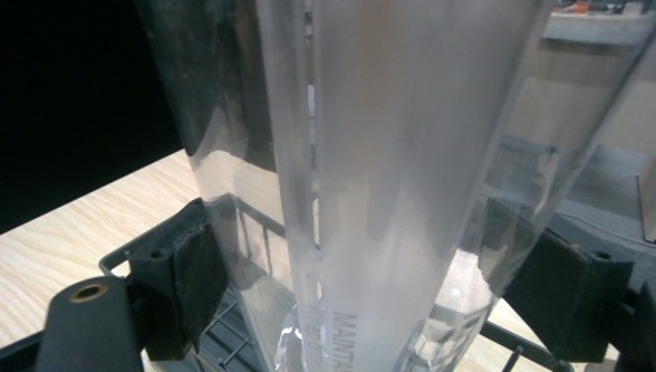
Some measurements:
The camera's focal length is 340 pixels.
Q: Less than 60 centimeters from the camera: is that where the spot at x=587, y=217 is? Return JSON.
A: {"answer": false}
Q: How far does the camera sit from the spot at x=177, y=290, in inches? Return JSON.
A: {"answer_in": 2.6}
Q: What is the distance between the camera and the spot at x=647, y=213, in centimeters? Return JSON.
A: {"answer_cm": 139.0}
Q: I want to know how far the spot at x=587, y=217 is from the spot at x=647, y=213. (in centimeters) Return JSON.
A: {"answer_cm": 26.3}
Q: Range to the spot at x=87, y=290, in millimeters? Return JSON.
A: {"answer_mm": 60}
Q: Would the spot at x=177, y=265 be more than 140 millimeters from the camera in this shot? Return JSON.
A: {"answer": false}
